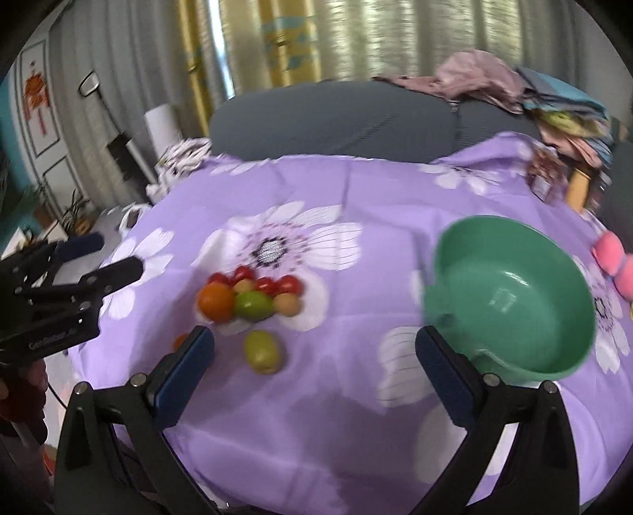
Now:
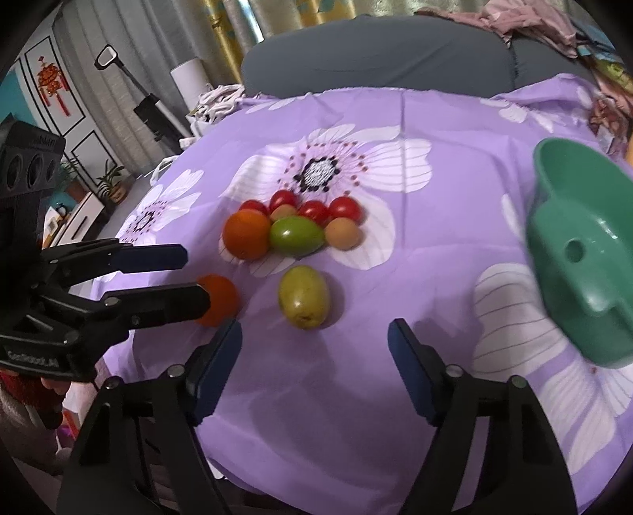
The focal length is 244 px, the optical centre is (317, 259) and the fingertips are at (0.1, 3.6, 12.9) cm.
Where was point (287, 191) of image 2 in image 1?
[246, 267]
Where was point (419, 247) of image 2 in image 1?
[344, 315]
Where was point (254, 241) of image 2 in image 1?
[222, 309]
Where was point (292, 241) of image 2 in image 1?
[251, 311]
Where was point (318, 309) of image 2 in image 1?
[272, 361]
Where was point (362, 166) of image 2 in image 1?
[305, 247]
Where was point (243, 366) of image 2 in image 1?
[221, 400]
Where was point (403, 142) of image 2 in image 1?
[339, 226]
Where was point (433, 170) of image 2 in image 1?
[360, 251]
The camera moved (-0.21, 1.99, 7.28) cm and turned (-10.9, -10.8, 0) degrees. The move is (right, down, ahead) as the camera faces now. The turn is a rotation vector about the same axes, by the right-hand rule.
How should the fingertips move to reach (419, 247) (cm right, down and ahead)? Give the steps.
Same point in image 1: (344, 315)
Lens distortion: too large to triangulate
Depth by eye ≈ 17.1 cm
Right of the camera ≈ 7.6 cm
Down from the camera ≈ -0.9 cm
Offset = (right, down, depth) - fingertips = (7.6, -0.9, 17.1) - (0.1, 3.6, 12.9) = (7.5, -4.5, 4.2) cm
Would closing now pinch that exact spot? no
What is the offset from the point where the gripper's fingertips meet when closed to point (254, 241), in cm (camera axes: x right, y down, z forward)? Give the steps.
Same point in image 1: (222, 309)
Lens distortion: too large to triangulate
Depth by eye ≈ 19.5 cm
Right of the camera ≈ -5.2 cm
Down from the camera ≈ -1.4 cm
Offset = (right, down, depth) - fingertips = (-5.2, -1.4, 19.5) - (0.1, 3.6, 12.9) = (-5.3, -5.0, 6.6) cm
Would closing now pinch that exact spot? no
